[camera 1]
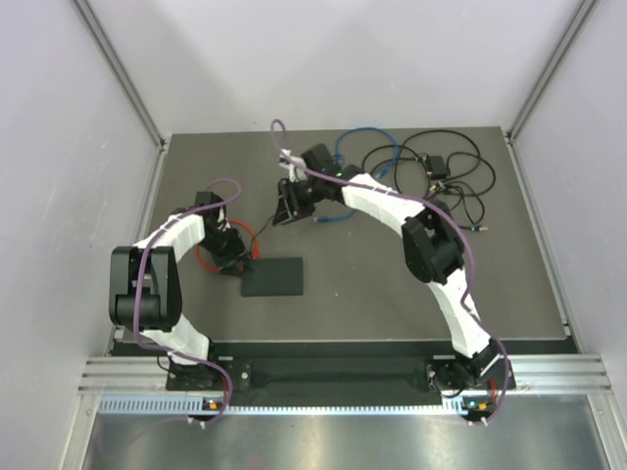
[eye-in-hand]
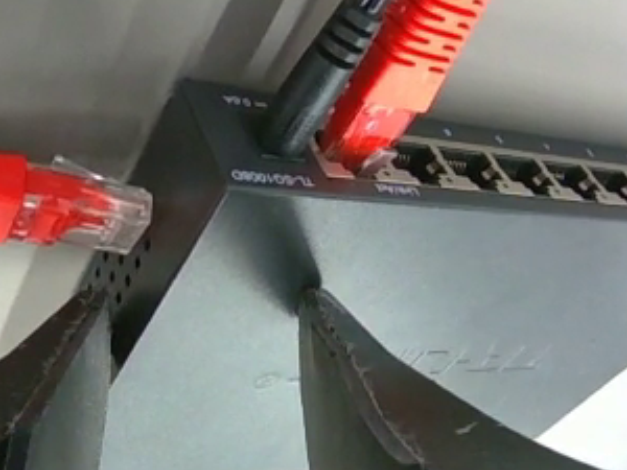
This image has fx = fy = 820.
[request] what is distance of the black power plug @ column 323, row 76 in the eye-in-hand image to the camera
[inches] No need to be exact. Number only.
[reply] 5
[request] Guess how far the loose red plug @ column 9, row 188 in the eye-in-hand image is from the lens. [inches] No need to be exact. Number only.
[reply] 5
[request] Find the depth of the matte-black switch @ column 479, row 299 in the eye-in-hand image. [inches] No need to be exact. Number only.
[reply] 7
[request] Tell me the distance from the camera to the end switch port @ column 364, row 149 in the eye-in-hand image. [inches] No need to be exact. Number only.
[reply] 6
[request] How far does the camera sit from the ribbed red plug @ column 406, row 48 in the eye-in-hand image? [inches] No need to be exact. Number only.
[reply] 5
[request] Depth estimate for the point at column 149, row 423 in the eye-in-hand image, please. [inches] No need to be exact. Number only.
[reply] 7
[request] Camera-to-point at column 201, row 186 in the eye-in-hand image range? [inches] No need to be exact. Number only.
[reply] 5
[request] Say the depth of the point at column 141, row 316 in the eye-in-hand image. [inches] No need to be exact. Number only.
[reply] 6
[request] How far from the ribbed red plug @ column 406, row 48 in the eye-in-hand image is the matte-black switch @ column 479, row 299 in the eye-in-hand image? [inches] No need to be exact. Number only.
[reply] 3
